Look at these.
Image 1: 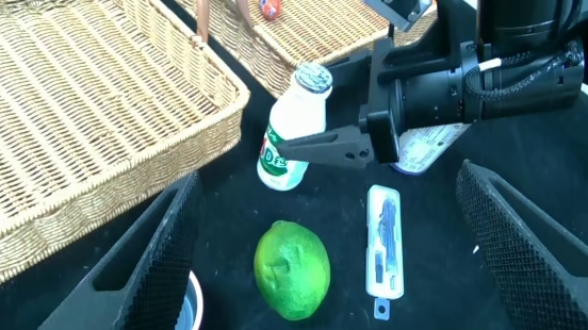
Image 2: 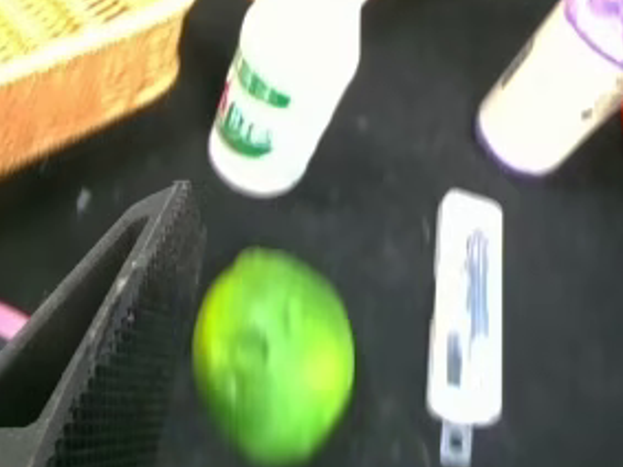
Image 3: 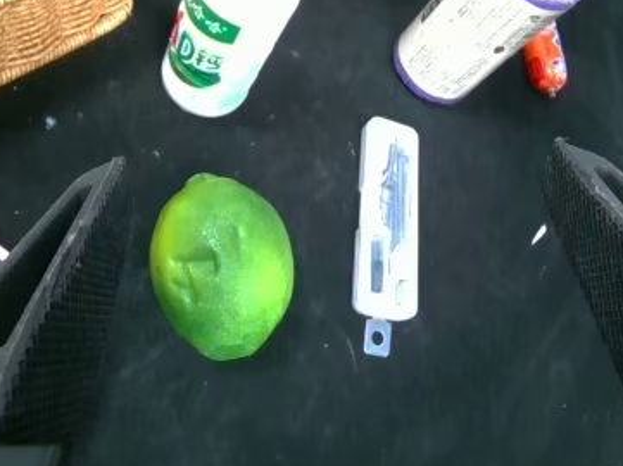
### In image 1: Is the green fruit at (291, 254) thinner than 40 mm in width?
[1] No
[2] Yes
[1] No

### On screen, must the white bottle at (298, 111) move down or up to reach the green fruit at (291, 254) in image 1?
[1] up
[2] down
[2] down

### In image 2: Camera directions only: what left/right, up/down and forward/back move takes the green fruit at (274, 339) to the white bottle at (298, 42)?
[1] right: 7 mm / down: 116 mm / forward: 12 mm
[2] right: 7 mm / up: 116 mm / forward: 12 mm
[2] right: 7 mm / up: 116 mm / forward: 12 mm

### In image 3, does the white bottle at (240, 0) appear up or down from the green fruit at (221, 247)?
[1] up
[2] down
[1] up

